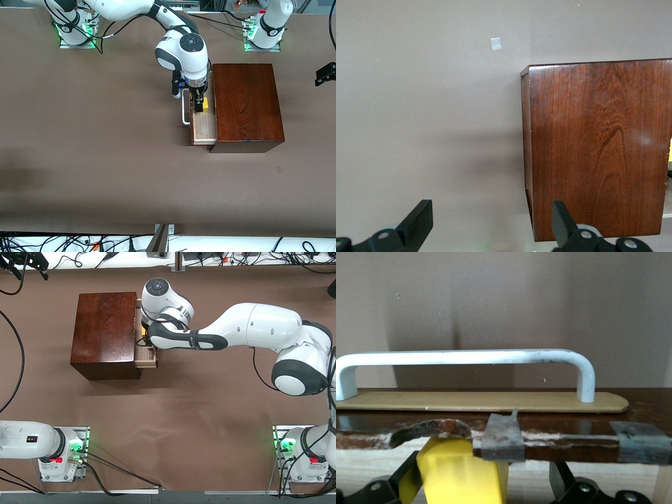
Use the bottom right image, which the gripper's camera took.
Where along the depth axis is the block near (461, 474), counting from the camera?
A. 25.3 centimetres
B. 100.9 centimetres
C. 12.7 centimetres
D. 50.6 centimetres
C. 12.7 centimetres
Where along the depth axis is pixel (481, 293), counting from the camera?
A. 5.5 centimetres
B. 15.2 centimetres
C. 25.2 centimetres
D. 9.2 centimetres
C. 25.2 centimetres
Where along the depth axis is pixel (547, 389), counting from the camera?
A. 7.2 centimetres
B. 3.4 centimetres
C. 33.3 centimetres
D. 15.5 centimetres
D. 15.5 centimetres
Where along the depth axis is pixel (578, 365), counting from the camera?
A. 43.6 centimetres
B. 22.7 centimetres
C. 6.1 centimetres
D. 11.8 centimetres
D. 11.8 centimetres
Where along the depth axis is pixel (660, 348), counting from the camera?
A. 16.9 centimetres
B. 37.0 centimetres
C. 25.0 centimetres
C. 25.0 centimetres
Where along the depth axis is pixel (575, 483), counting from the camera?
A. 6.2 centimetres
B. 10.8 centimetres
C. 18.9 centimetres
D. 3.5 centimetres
B. 10.8 centimetres
